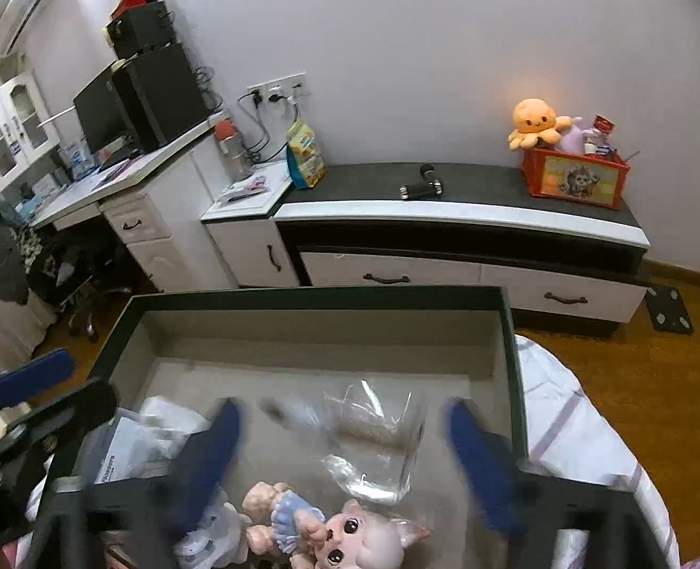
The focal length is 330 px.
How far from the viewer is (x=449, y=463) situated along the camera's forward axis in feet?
0.507

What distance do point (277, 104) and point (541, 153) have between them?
2.987ft

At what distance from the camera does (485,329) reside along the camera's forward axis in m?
0.180

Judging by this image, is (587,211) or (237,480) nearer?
(237,480)

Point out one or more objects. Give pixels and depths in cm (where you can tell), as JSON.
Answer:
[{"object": "pig doll", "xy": [355, 539], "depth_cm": 10.5}, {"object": "bed", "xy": [578, 433], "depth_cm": 14.4}, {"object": "bottle", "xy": [376, 444]}]

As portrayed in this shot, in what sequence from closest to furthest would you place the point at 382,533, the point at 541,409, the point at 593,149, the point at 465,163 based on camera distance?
the point at 382,533
the point at 541,409
the point at 593,149
the point at 465,163

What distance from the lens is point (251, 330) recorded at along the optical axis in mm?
226

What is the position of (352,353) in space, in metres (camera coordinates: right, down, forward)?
(0.002, 0.046, 0.214)

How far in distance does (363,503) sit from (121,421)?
170 mm

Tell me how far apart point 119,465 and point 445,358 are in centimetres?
22.4

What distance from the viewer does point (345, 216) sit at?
0.937 m

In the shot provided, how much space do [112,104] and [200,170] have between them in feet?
2.114

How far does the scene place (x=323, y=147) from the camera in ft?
3.903

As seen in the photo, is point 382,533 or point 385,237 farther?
point 385,237

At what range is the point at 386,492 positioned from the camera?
0.146 m

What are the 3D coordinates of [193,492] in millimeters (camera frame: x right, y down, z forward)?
(-39, 51, 63)

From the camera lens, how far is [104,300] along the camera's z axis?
1656 mm

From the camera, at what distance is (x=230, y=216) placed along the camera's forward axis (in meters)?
1.039
